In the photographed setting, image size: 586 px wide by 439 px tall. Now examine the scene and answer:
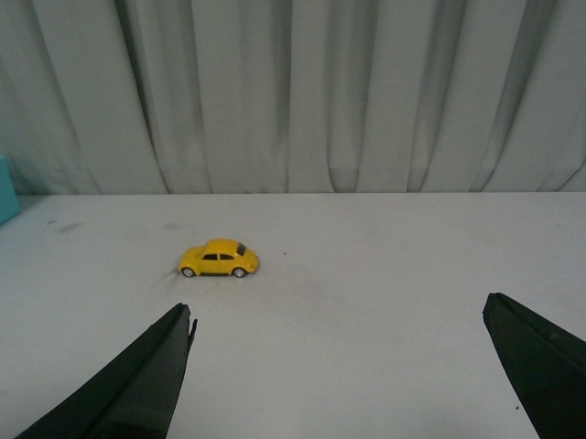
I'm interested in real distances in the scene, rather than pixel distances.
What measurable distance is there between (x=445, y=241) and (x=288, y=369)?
36.8 cm

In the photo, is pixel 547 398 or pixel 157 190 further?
pixel 157 190

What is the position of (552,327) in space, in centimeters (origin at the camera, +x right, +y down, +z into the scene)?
(5.7, 2.3, 7.9)

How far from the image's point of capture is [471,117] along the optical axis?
60.4 centimetres

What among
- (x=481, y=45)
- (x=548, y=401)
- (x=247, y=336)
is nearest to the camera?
(x=548, y=401)

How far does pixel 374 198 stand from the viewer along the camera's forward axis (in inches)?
27.35

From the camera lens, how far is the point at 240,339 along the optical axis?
16.87 inches

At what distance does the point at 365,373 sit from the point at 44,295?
44.1 centimetres

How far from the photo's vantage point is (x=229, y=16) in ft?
1.70

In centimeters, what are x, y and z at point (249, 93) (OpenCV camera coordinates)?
(-7.1, -21.0, 58.7)

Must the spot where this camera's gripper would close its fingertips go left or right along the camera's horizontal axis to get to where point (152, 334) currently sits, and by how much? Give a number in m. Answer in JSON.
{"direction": "left", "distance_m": 0.041}

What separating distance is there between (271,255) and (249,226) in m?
0.10

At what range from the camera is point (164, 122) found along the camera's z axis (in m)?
0.61

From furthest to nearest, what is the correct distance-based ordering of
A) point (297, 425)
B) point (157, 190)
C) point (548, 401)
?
point (157, 190) → point (297, 425) → point (548, 401)

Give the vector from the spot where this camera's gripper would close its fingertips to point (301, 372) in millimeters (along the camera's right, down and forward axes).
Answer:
(1, 137, 288)

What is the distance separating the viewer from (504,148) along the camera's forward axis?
0.64 m

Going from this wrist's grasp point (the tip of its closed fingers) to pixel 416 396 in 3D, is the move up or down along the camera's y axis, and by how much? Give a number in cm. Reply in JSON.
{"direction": "down", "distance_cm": 15.1}

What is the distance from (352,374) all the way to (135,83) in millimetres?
550

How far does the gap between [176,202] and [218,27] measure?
31.5 cm

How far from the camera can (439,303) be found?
47.9 cm

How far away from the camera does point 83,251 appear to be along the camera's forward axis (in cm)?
59.0

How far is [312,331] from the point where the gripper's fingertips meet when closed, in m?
0.35

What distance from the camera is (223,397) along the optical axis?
1.195 ft

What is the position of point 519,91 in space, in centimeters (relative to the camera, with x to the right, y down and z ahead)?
(37.4, -22.0, 59.7)

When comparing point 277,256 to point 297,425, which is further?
point 277,256

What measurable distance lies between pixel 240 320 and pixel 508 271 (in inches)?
15.64

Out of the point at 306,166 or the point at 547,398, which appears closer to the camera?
the point at 547,398
